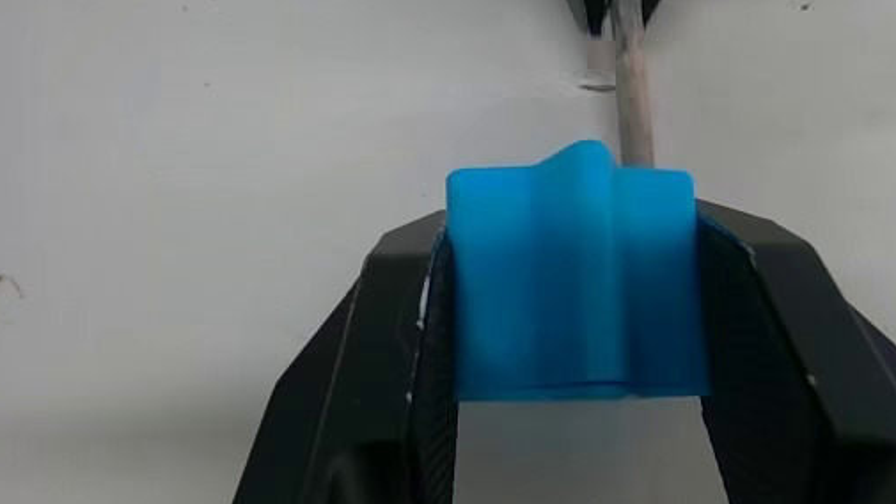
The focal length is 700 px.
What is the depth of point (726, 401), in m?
0.078
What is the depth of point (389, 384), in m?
0.062
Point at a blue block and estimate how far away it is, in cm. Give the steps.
Location: (577, 279)
Edges: (568, 145), (582, 399)
Apparent span = sqrt((582 - 568)**2 + (399 - 145)**2) = 254 px
Physical span ~ 3.0 cm
Depth = focal length * physical span / apparent span = 700 * 3.0 / 254 = 8.3 cm
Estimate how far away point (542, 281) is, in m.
0.082
